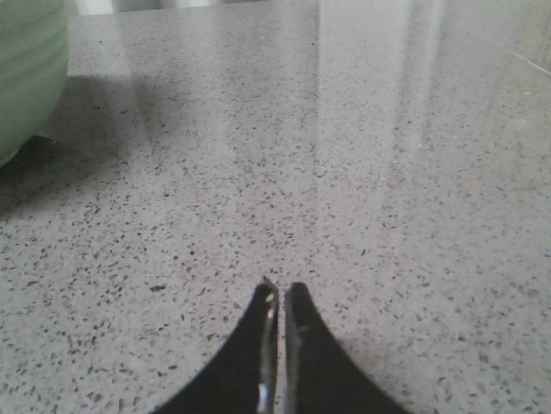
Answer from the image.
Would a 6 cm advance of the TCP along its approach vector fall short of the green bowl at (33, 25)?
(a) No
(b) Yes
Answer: b
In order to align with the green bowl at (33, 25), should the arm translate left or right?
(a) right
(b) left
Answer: b
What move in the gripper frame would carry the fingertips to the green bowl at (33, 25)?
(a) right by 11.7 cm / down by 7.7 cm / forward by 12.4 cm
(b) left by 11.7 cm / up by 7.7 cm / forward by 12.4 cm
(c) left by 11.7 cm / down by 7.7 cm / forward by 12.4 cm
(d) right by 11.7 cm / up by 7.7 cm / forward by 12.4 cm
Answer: b
